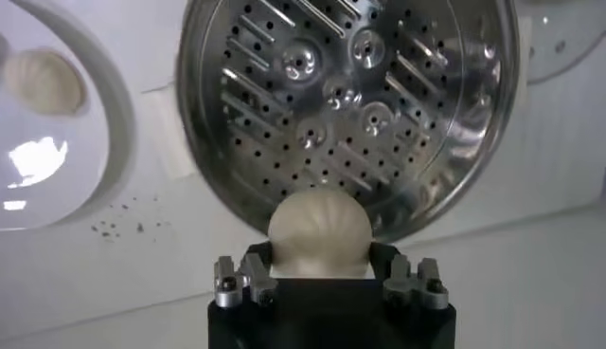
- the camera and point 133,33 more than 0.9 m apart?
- No
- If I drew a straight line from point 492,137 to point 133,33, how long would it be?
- About 0.456 m
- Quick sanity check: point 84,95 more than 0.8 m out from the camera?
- No
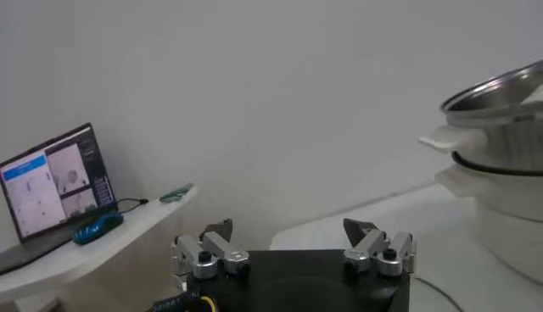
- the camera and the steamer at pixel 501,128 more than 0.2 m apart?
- Yes
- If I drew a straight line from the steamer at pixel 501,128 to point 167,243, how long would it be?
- About 0.862 m
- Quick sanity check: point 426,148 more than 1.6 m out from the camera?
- No
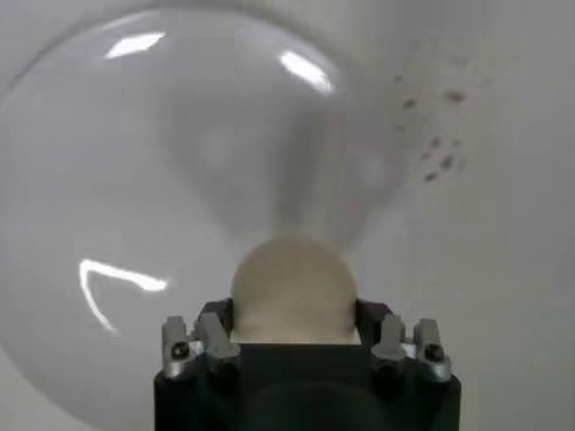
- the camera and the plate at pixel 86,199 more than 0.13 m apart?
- Yes
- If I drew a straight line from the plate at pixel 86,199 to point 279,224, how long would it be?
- About 0.149 m
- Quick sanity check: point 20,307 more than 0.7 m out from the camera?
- No
